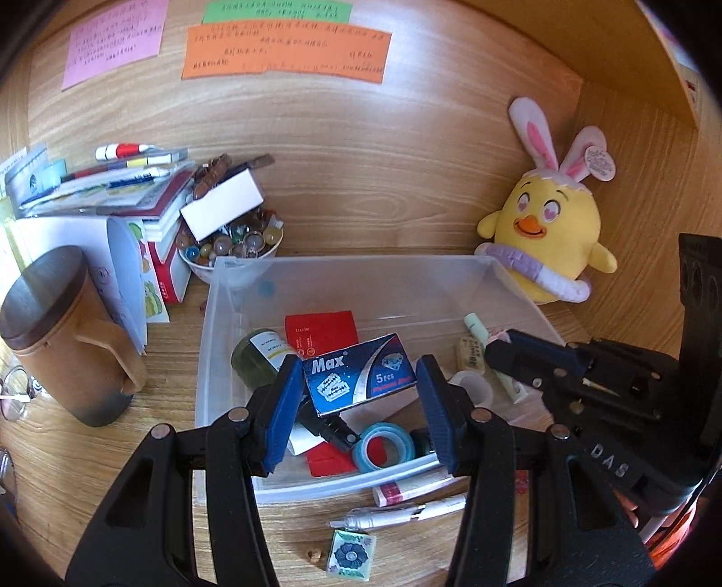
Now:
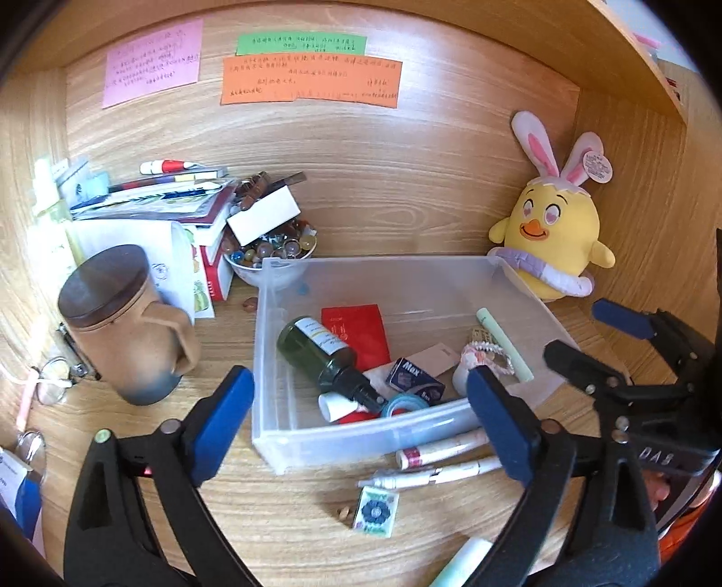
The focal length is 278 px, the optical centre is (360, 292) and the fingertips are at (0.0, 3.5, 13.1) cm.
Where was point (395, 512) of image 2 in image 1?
[373, 554]
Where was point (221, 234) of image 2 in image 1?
[176, 226]
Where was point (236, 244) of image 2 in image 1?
[191, 237]
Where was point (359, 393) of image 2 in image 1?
[326, 429]
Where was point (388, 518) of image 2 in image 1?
[365, 561]
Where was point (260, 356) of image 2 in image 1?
[205, 379]
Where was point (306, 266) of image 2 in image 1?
[267, 266]
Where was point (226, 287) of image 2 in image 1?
[182, 287]
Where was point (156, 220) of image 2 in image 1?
[95, 216]
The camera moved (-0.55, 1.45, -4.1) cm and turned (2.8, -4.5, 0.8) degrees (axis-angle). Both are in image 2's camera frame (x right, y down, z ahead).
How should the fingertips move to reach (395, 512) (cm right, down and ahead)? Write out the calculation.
In image 1: (373, 554)
Lens distortion: too large to triangulate
Depth ≈ 14.8 cm
Right of the camera ≈ 2.4 cm
Down from the camera ≈ 15.4 cm
Offset = (right, down, depth) - fingertips = (2.4, 15.4, 14.8) - (0.0, 3.5, 13.1) = (2.4, 11.9, 1.7) cm
Is that point where the fingertips would close? no
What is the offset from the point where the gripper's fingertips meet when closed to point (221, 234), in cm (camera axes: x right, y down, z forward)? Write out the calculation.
In image 1: (176, 226)
Lens distortion: too large to triangulate
Depth ≈ 27.5 cm
Right of the camera ≈ -15.4 cm
Down from the camera ≈ -6.4 cm
Offset = (right, down, depth) - fingertips = (-15.4, -6.4, 27.5) - (0.0, 3.5, 13.1) = (-15.4, -9.9, 14.4) cm
Is that point where the fingertips would close? no
